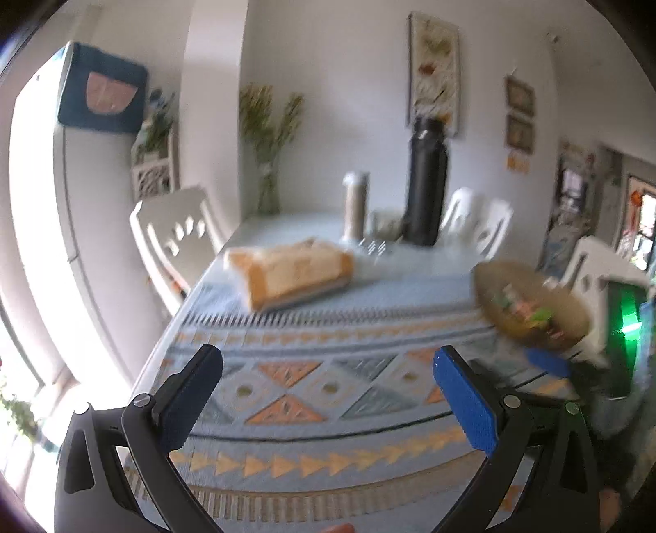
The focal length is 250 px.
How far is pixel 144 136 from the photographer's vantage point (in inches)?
26.99

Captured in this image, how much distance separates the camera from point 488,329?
1.176 ft

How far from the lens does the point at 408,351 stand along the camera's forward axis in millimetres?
323

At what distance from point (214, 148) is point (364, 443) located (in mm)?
929

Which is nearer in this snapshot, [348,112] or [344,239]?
[344,239]

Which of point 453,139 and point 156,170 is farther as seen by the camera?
point 453,139

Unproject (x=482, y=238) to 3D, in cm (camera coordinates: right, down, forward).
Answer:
(58.1, -13.2, 79.5)

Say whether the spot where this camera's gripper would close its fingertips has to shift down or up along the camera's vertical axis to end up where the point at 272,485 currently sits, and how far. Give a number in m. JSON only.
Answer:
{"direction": "down", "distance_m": 0.149}

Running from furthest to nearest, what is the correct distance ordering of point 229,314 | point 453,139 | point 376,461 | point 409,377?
point 453,139 > point 229,314 > point 409,377 > point 376,461

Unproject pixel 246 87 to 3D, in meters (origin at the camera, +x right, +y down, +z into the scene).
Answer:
(-0.281, -0.669, 0.688)

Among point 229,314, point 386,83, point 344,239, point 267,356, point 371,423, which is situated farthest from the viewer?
point 386,83

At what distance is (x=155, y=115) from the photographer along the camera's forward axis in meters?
0.66

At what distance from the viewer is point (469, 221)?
0.88 metres

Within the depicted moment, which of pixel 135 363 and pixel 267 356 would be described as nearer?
pixel 267 356

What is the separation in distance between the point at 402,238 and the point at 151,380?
2.355ft

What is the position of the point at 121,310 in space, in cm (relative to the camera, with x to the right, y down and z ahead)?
(-86.0, 15.3, 80.4)

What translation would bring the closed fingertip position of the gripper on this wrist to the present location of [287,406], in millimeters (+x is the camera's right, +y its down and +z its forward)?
(-40, 107, 111)

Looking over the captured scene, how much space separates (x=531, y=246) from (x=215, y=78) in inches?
77.31

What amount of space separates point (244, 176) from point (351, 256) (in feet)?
2.19

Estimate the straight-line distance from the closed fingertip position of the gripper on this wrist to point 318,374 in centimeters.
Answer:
17.9

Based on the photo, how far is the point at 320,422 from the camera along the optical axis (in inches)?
8.93

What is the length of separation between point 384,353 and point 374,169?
35.13 inches

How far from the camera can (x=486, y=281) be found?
42.3cm

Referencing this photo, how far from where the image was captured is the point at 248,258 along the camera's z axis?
0.40 metres

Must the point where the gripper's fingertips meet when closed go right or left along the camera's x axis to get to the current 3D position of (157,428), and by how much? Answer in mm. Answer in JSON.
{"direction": "left", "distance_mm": 51}

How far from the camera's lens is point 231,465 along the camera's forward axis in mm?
170

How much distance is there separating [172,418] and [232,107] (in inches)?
36.67
